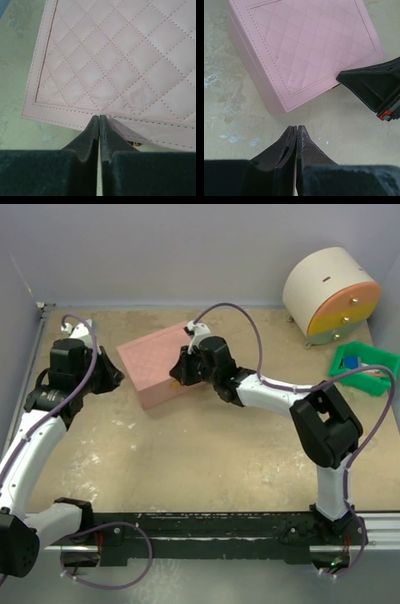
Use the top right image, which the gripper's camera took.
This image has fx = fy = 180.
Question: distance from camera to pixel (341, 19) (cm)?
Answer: 29.8cm from the camera.

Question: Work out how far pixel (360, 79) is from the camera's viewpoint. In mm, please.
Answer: I'd estimate 258mm.

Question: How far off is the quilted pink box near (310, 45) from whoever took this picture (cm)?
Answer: The depth is 27.1cm.

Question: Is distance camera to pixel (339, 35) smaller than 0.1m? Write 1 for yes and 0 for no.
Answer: 0

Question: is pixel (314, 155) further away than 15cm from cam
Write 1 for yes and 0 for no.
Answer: 0

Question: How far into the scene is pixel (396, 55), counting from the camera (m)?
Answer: 0.498m.

